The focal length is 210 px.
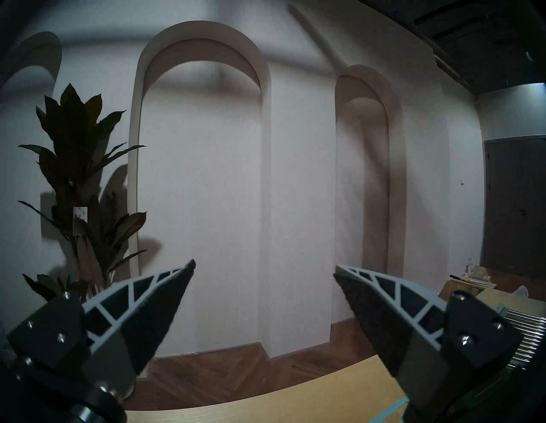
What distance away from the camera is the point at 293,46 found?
1.315m

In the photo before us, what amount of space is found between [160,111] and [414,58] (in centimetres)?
250.6

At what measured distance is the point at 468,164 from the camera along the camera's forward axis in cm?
259.7

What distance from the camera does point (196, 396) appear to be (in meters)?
0.996

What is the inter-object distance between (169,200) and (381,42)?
2284mm

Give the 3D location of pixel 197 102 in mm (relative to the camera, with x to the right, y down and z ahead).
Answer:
(-461, -706, 1295)

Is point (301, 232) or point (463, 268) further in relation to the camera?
point (463, 268)

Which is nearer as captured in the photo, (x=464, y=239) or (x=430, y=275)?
(x=430, y=275)

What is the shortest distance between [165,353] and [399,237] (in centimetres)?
210.9

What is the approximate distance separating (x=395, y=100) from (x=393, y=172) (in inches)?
26.13

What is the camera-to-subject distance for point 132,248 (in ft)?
3.755

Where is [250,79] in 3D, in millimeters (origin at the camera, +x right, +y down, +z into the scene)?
(-123, -932, 1408)

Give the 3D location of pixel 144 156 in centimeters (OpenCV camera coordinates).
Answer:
(-75.2, -32.8, 120.7)

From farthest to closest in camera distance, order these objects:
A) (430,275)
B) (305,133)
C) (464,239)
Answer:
1. (464,239)
2. (430,275)
3. (305,133)

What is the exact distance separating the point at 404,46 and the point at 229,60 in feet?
6.117

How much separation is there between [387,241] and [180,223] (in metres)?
1.838

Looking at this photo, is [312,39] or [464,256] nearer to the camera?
[312,39]

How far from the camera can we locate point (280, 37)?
1.279 meters

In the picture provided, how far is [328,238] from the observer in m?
1.453

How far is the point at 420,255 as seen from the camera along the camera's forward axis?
72.16 inches

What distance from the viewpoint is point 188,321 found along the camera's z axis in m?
1.332

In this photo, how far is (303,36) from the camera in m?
1.342

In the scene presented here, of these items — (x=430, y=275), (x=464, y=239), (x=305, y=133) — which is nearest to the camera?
(x=305, y=133)
